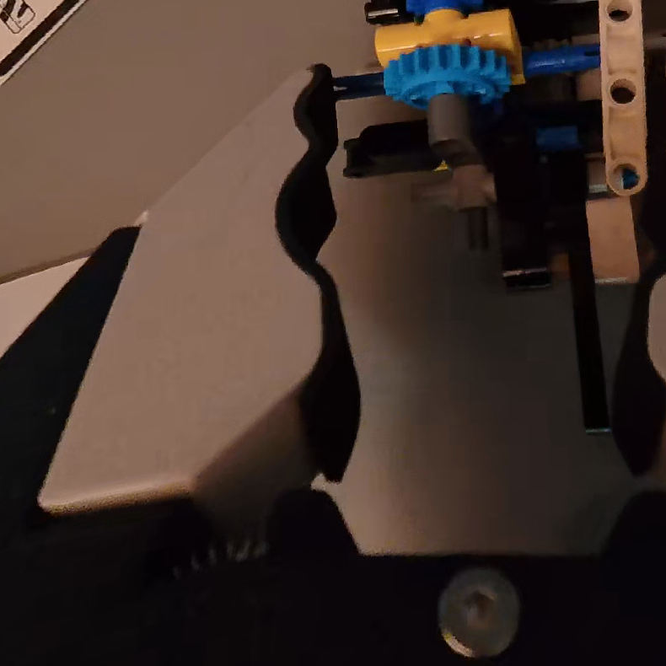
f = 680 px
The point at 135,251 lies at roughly 9.6 cm from the camera.
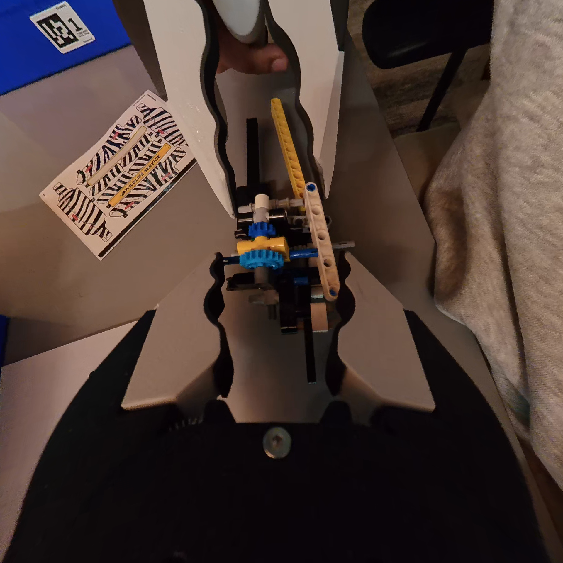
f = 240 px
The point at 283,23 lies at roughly 10.2 cm from the camera.
